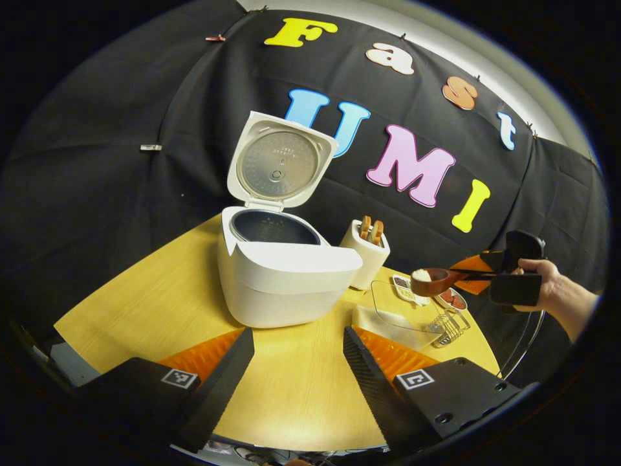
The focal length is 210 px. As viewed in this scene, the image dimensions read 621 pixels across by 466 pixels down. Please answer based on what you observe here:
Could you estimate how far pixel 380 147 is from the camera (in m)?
0.717

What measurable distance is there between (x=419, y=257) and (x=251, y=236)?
2.480 ft

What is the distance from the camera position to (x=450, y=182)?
2.378 ft

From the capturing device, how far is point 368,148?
0.722 metres

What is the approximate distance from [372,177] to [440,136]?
0.395 metres

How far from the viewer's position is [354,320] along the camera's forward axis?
0.426 m

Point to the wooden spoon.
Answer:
[440,281]

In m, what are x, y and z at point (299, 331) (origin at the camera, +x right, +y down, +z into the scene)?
(-0.020, 0.226, 0.374)

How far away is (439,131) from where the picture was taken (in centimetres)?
65.0

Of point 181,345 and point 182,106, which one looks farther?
point 182,106

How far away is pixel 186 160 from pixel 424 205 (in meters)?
1.005

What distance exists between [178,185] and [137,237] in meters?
0.320

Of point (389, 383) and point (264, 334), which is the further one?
point (264, 334)

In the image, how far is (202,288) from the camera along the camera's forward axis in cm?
38.3

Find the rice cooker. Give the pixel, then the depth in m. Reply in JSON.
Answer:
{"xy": [281, 276], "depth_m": 0.265}

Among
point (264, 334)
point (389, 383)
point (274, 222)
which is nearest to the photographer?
point (389, 383)

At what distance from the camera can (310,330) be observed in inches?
15.26

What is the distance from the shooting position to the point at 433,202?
2.529 ft

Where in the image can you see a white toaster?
(366,255)

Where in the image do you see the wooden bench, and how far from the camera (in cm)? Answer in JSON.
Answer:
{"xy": [165, 292], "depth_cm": 32.6}

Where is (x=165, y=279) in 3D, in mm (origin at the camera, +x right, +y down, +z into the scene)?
(-311, 113, 356)
